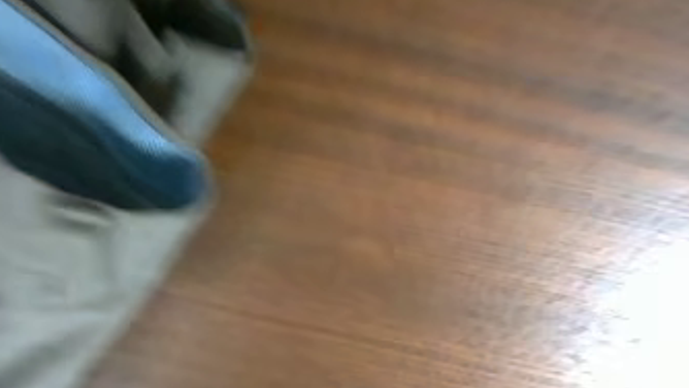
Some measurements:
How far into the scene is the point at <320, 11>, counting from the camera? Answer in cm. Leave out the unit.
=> 15.5
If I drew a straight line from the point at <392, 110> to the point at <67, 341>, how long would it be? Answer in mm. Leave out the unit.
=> 129
